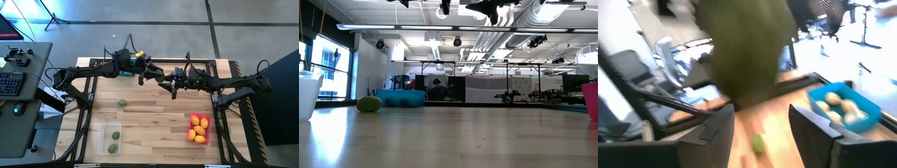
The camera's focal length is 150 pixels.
Q1. What's the distance from my viewpoint to the spot at x=832, y=91? Report lengths in m.
A1. 0.54 m.

Q2. Okay, how far behind the spot at x=731, y=113 does the blue basket located at x=874, y=112 sit? Report lengths in m.
A2. 0.31 m.

Q3. Report the point-to-point distance between the blue basket located at x=874, y=112 and the spot at x=832, y=91. Report lengths in m.
A3. 0.15 m.

